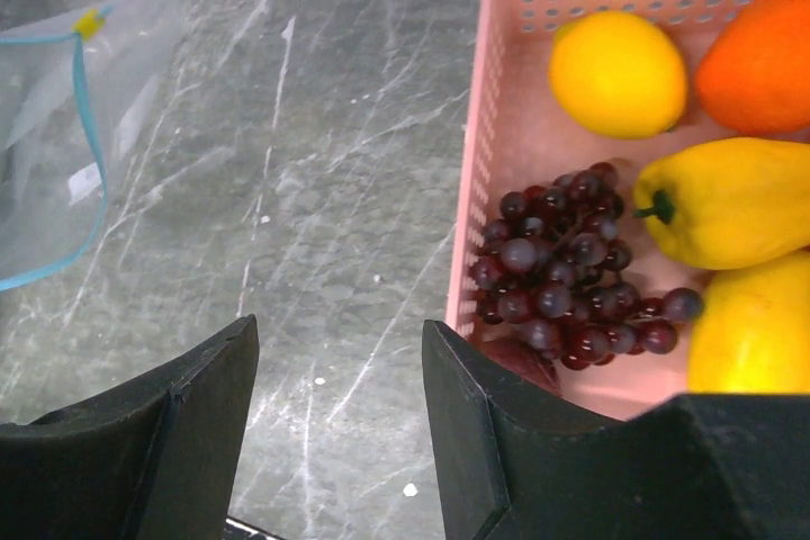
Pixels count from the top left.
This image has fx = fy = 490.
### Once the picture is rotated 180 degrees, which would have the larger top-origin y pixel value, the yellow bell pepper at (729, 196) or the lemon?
the lemon

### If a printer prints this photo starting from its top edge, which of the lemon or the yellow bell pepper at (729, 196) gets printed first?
the lemon

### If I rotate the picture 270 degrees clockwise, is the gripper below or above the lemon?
below

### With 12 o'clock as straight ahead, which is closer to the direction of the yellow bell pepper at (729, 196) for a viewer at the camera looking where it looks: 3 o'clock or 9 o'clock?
3 o'clock

